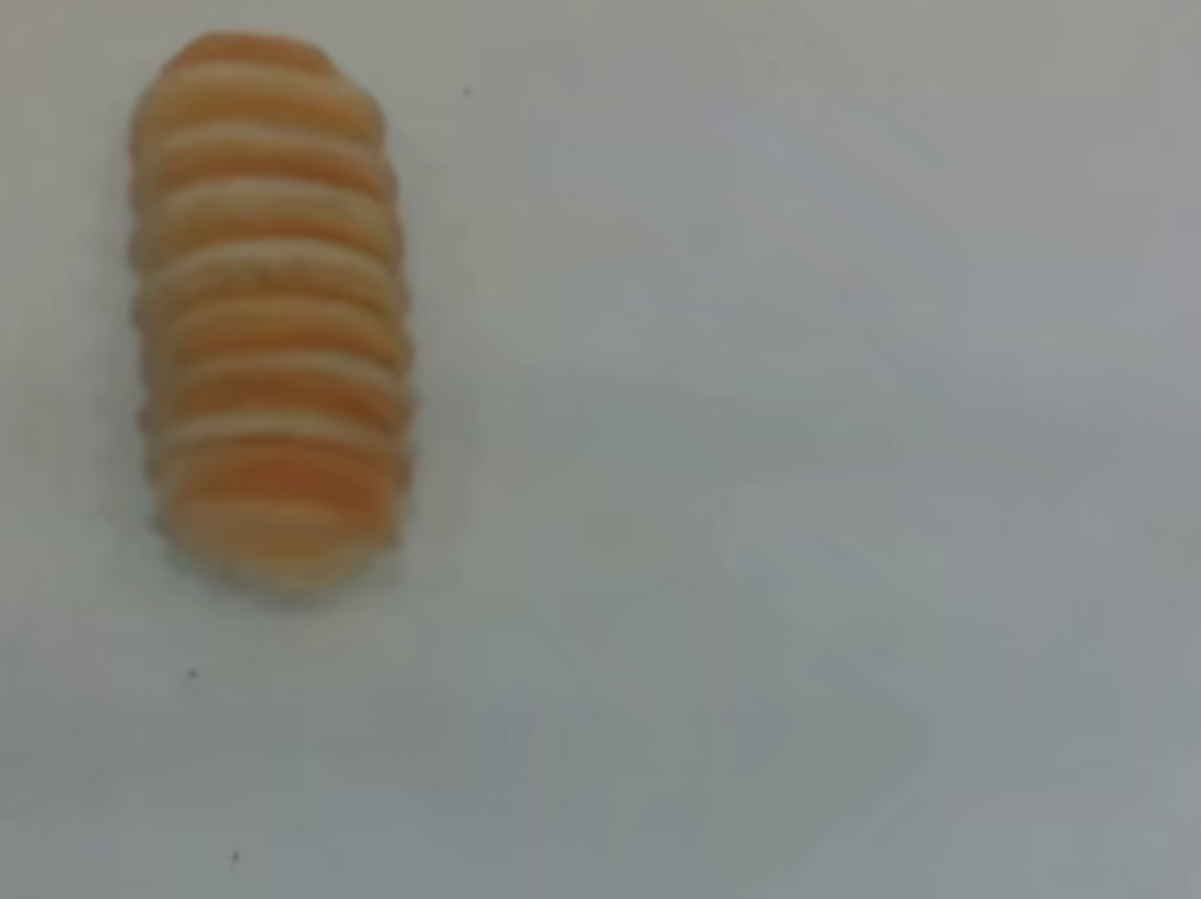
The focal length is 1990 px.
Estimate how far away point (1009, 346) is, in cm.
50.4
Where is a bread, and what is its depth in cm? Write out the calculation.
Pixel: (273, 313)
Edges: (137, 323), (409, 304)
Apparent size = sqrt((409 - 137)^2 + (323 - 304)^2) = 273 px
Actual size: about 6.3 cm
Distance from the camera = focal length * actual size / apparent size = 1990 * 6.3 / 273 = 45.9 cm
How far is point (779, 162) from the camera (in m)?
0.53
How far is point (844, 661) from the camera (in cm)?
46.4
